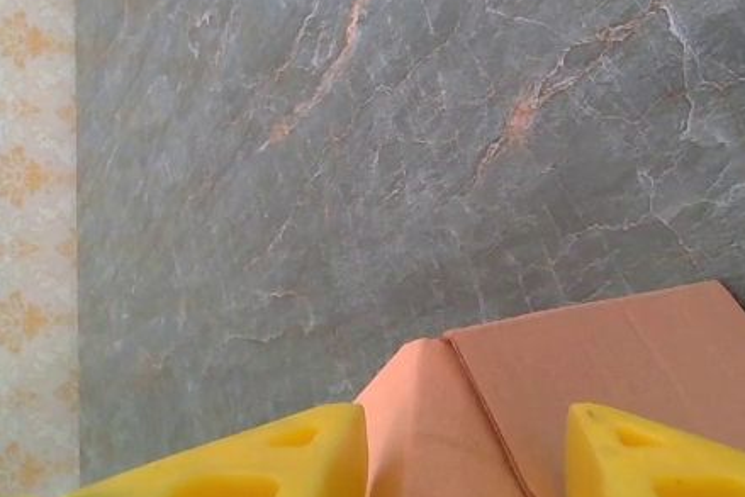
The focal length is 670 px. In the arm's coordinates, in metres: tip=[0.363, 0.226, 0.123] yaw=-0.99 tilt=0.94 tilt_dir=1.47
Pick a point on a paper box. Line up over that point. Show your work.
Paper box: at (465, 409)
Going straight down, the gripper lands at: (489, 428)
Error right in the image ≈ -0.003 m
Error up in the image ≈ 0.002 m
Image right, in the arm's axes = (cos(yaw), sin(yaw)) = (cos(-0.99), sin(-0.99)) = (0.549, -0.836)
Image up, in the arm's axes = (-sin(yaw), cos(yaw)) = (0.836, 0.549)
Move = error right × image right + error up × image up = -0.003 × (0.549, -0.836) + 0.002 × (0.836, 0.549) = (0.000, 0.004) m
Goal = tip + move = (0.363, 0.226) + (0.000, 0.004) = (0.363, 0.230) m
Distance to move = √(0.000² + 0.004²) = 0.004 m
Lined up already (within 0.02 m)? 0.004 < 0.02, so yes
